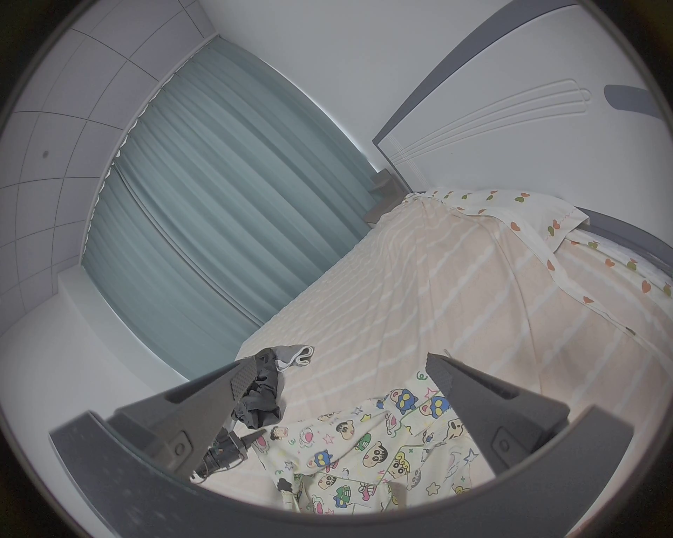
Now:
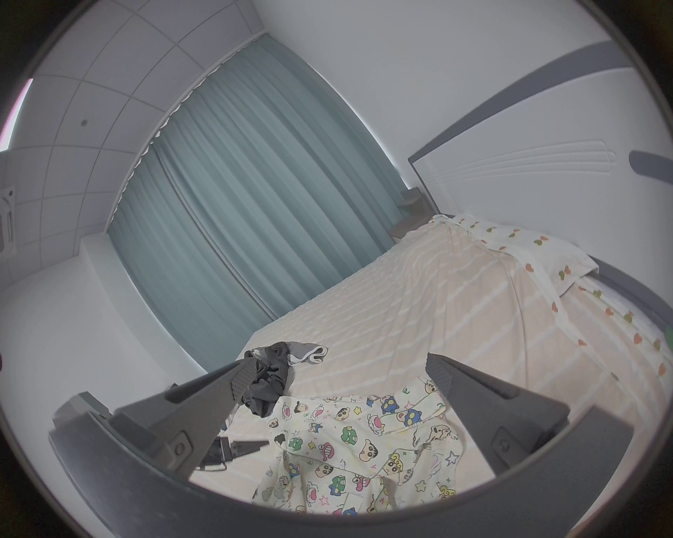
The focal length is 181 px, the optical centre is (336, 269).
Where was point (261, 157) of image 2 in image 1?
[223, 161]
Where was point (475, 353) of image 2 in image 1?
[470, 330]
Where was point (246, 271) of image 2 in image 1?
[224, 281]
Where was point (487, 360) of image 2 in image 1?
[484, 336]
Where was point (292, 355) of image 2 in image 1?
[280, 360]
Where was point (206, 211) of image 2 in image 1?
[175, 225]
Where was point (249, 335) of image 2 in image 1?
[238, 345]
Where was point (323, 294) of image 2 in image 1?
[305, 292]
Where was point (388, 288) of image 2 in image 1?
[368, 274]
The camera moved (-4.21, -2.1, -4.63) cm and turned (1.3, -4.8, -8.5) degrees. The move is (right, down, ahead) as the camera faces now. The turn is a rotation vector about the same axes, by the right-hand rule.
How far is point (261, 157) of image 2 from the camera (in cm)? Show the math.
Match in image 1: (223, 161)
Lens distortion: too large to triangulate
Depth ≈ 134.0 cm
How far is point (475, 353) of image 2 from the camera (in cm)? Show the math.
Match in image 1: (470, 330)
Lens distortion: too large to triangulate
Depth ≈ 29.5 cm
